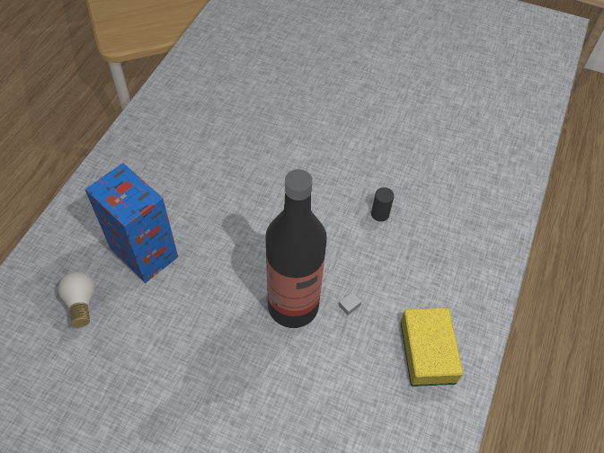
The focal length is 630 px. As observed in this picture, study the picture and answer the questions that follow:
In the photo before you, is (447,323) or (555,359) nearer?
(447,323)

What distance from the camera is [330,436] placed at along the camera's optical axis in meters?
0.831

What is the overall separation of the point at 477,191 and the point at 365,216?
19.8cm

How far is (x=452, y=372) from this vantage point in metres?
0.844

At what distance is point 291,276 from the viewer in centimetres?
78.6

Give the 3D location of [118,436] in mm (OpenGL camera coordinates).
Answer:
(-241, -275, -822)

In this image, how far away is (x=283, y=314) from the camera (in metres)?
0.882

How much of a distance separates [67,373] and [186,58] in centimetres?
64.3

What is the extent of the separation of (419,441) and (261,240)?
37.7cm

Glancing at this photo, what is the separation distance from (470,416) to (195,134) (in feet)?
2.110

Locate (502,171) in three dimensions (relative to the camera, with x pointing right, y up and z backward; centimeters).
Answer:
(34.3, 9.4, -108.7)

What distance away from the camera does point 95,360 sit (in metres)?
0.877

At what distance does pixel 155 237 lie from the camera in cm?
88.9

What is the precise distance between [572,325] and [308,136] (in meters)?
0.985

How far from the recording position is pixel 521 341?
5.400ft

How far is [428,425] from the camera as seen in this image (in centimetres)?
84.4

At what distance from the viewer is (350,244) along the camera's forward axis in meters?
0.996

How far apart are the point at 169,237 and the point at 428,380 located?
1.363 ft

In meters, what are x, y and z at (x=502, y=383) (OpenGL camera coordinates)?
(0.498, -0.390, -1.582)

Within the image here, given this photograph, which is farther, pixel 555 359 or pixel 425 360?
pixel 555 359
